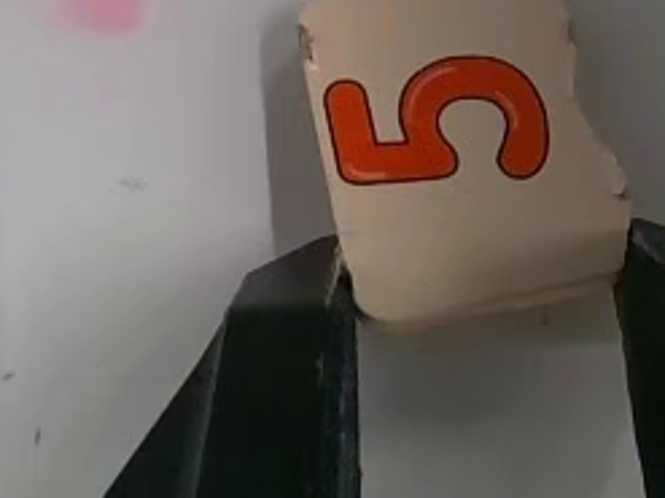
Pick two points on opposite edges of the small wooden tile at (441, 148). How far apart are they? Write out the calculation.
Actual size: about 2.5 cm
Endpoints: (325, 172), (584, 119)
Apparent size = sqrt((584 - 325)^2 + (172 - 119)^2) = 264 px
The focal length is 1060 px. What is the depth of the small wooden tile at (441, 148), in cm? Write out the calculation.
Depth = focal length * actual size / apparent size = 1060 * 2.5 / 264 = 10.0 cm
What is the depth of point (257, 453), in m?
0.067
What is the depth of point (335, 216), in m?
0.099
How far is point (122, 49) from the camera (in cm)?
11.2
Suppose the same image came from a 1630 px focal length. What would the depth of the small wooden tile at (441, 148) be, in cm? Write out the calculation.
Depth = focal length * actual size / apparent size = 1630 * 2.5 / 264 = 15.4 cm
